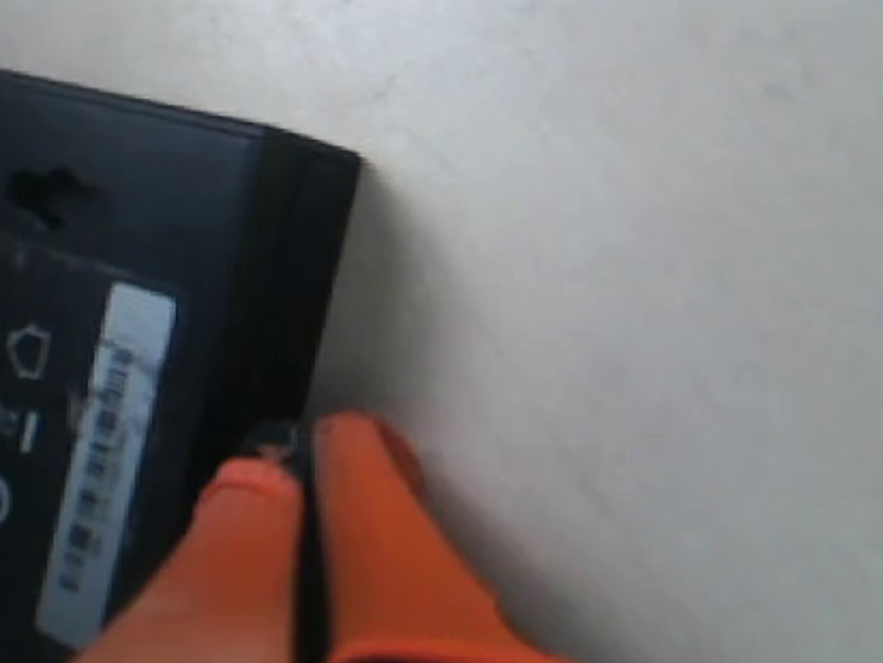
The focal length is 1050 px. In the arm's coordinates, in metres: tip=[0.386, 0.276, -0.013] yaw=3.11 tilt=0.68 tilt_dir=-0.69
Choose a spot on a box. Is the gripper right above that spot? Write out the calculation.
Box: at (43, 387)
Going straight down, the gripper lands at: (342, 485)
Gap right in the image ≈ -0.022 m
Gap up in the image ≈ 0.012 m
Image right, in the arm's axes = (cos(yaw), sin(yaw)) = (cos(3.11), sin(3.11)) = (-1.000, 0.032)
Image up, in the arm's axes = (-sin(yaw), cos(yaw)) = (-0.032, -1.000)
Move = gap right × image right + gap up × image up = -0.022 × (-1.000, 0.032) + 0.012 × (-0.032, -1.000) = (0.022, -0.013) m
Goal = tip + move = (0.386, 0.276) + (0.022, -0.013) = (0.408, 0.263) m
Length of the move = √(0.022² + (-0.013)²) = 0.026 m
Lined up (within 0.02 m)? 0.026 ≥ 0.02, so no
